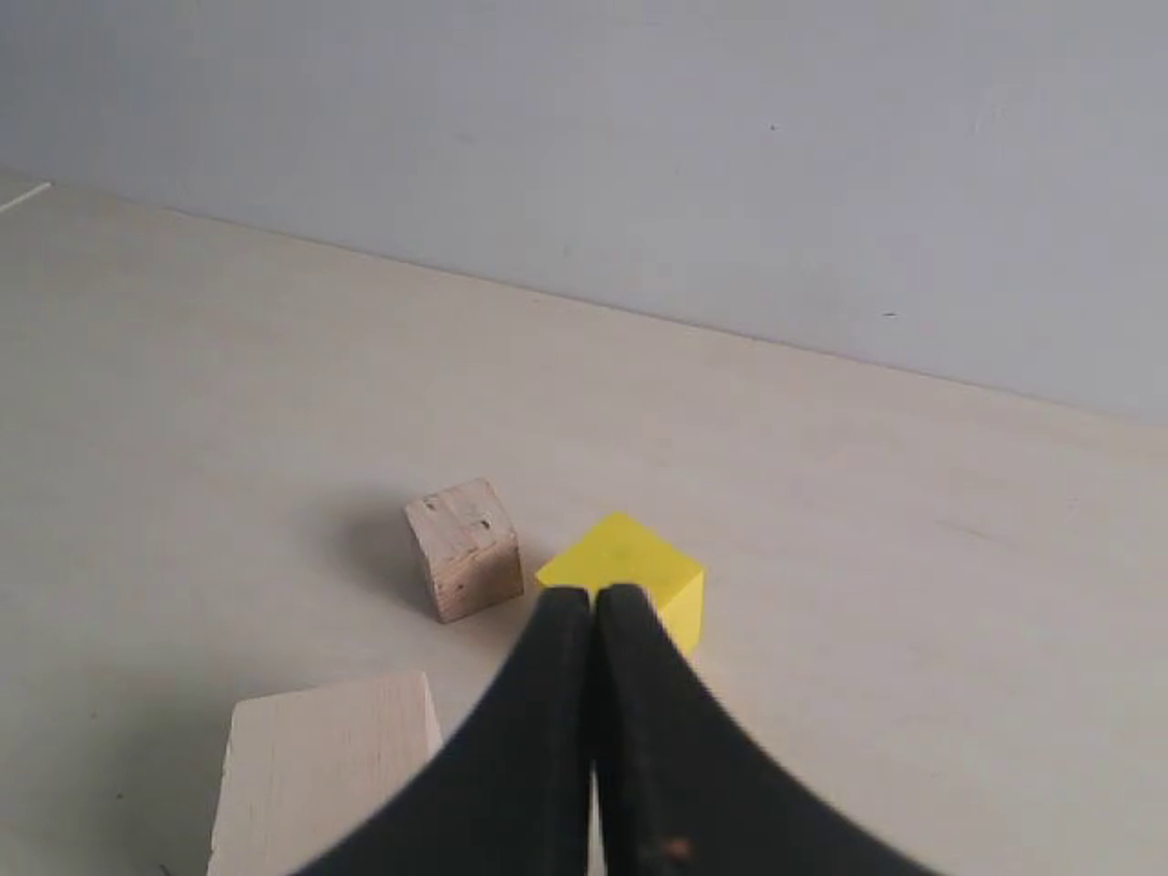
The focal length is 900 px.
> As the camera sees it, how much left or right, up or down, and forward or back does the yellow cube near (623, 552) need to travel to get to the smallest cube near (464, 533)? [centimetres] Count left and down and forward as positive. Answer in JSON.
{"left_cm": 8.4, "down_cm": -0.5, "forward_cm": 3.1}
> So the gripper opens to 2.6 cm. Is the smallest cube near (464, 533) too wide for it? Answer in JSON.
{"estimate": true}
